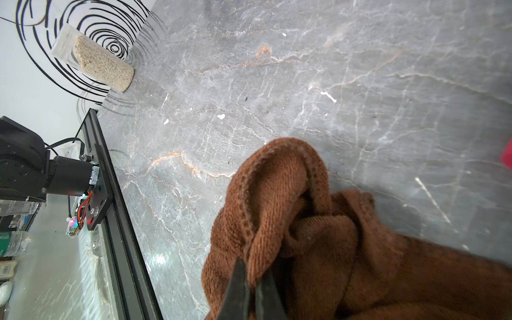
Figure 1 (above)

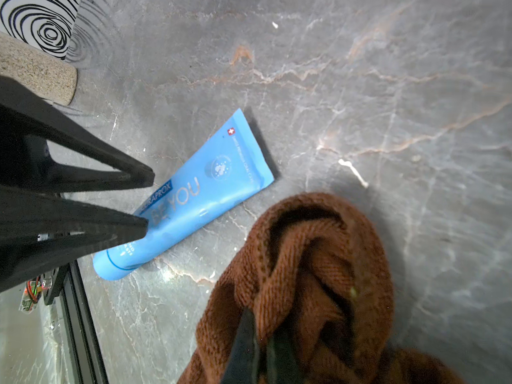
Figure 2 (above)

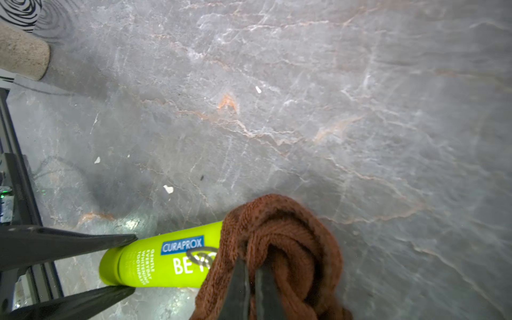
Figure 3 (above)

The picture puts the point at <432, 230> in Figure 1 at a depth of 9 cm.
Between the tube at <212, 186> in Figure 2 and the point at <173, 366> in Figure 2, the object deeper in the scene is the point at <173, 366> in Figure 2.
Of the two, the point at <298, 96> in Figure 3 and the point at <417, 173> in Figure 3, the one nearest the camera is the point at <417, 173> in Figure 3.
